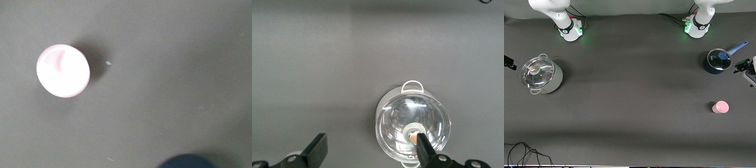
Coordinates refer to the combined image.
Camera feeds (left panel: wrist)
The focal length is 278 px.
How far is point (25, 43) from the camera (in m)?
0.47
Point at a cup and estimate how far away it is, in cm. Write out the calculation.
Position in the image: (62, 71)
Endpoints: (51, 47), (75, 95)
Span in pixels = √((75 − 51)² + (95 − 47)²) = 54 px
True span ≈ 8.1 cm
Depth = focal length × true span / span in pixels = 278 × 8.1 / 54 = 41.7 cm
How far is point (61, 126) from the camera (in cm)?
51.3
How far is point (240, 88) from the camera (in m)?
0.53
